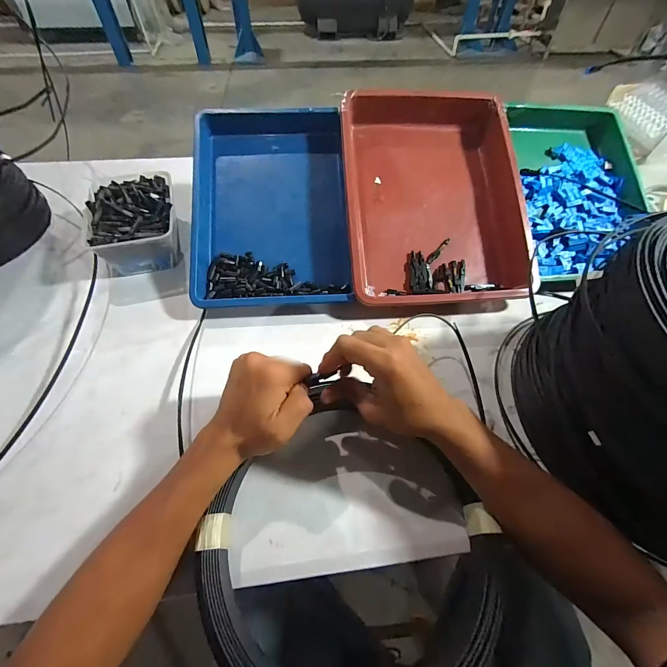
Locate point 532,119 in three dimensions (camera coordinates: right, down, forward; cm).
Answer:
(36.6, -39.3, 57.7)

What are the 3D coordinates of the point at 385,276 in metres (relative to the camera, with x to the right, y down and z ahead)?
(0.082, -0.090, 0.494)

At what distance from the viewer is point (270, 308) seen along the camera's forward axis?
46.1 centimetres

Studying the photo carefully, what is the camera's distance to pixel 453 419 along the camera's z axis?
273mm

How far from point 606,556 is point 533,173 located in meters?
0.544

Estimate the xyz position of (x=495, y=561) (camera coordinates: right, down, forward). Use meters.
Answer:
(0.212, 0.298, 0.422)

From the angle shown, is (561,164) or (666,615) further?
(561,164)

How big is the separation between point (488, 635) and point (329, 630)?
0.917ft

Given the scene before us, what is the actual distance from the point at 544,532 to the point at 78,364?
0.536 m

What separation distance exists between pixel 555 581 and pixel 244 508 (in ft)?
0.940

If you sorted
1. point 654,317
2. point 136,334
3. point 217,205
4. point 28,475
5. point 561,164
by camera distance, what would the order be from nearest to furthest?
point 654,317 < point 28,475 < point 136,334 < point 217,205 < point 561,164

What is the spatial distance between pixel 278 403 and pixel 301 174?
39.7 cm

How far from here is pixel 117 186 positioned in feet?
1.605

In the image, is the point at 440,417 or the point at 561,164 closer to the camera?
the point at 440,417

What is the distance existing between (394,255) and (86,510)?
0.490m

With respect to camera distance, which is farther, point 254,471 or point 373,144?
point 373,144

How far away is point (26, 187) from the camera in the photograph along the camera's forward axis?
1.679 ft

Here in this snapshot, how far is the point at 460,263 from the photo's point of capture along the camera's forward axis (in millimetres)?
497

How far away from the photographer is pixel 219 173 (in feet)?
1.632

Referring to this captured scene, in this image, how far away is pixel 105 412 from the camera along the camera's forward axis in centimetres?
37.7

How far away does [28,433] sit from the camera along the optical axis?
353mm

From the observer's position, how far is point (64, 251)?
0.515 meters

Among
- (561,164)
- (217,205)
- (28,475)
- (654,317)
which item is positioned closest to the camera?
(654,317)
